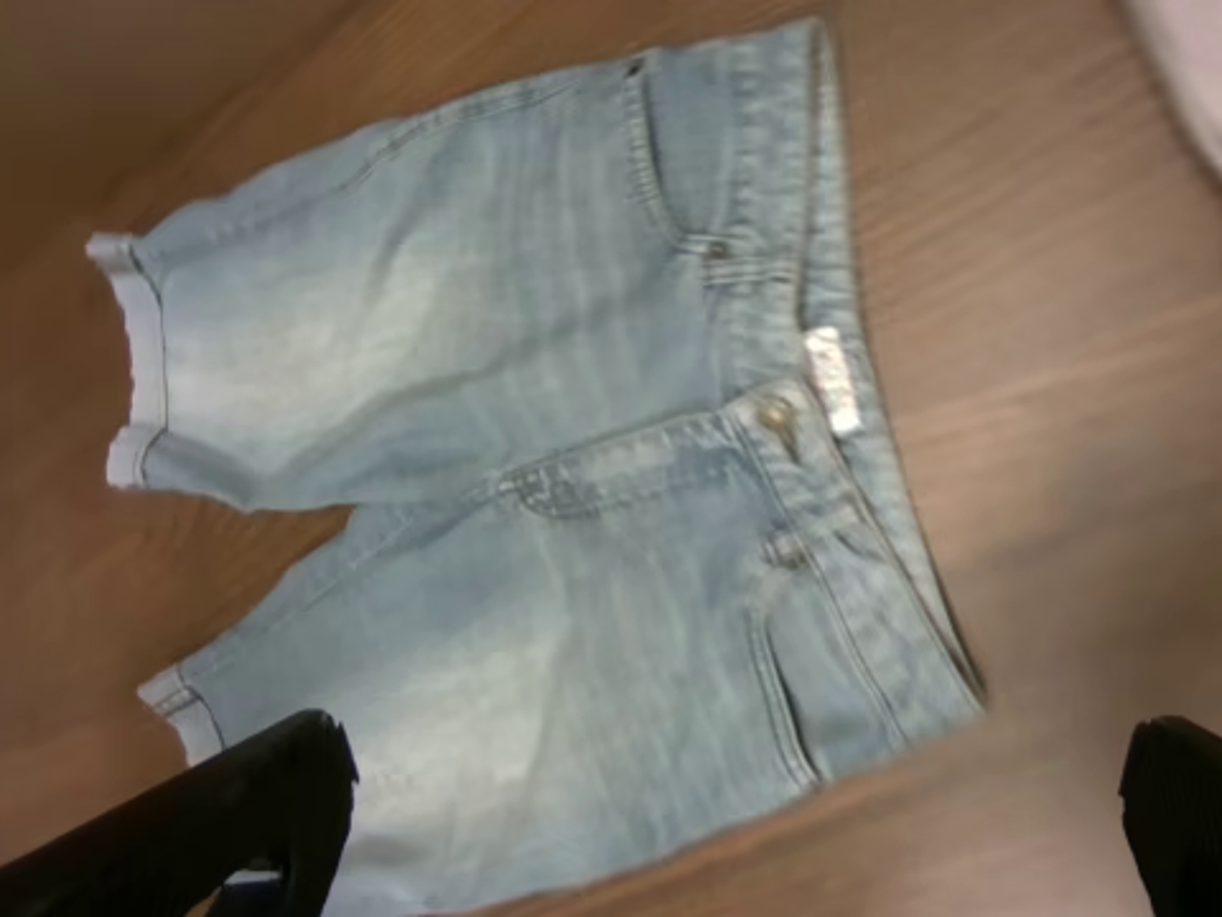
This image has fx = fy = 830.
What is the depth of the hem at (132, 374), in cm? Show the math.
Actual size ~ 18.5 cm
Endpoints: (120, 235), (142, 484)
Apparent size = sqrt((142 - 120)**2 + (484 - 235)**2) = 250 px
Distance from the camera = focal length * actual size / apparent size = 830 * 18.5 / 250 = 61.4 cm
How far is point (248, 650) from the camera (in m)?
0.562
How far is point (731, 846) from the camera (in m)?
0.433
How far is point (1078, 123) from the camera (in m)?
0.371
